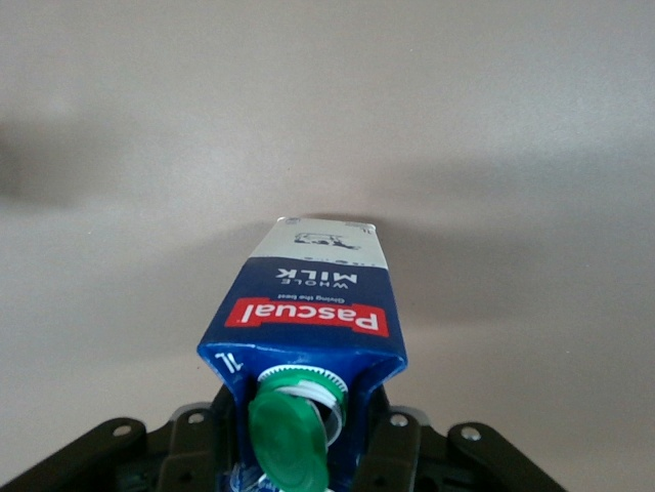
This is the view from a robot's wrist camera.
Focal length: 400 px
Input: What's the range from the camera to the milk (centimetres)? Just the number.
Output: 14.0
